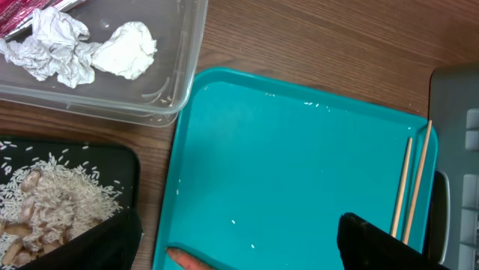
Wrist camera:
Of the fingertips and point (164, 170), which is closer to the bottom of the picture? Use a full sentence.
The fingertips are closer to the bottom edge than point (164, 170).
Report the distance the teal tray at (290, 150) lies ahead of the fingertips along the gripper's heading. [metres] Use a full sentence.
To be level with the teal tray at (290, 150), the gripper must still advance 0.223 m.
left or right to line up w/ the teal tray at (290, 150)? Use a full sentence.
The side of the gripper that the teal tray at (290, 150) is on is the right.
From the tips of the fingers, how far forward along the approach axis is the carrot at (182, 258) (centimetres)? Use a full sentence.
Projected onto the approach axis, the distance from the fingertips to the carrot at (182, 258) comes to 12.5 cm.
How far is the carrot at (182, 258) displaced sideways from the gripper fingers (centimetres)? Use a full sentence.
Measured sideways from the fingers, the position of the carrot at (182, 258) is 7.0 cm to the left.
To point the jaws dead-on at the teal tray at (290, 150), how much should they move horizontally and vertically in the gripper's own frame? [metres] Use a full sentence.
The alignment correction needed for the teal tray at (290, 150) in the tool frame is 0.068 m to the right and 0.094 m down.
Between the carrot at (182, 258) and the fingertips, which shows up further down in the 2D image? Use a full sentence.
In the 2D image, the carrot at (182, 258) appears further down.
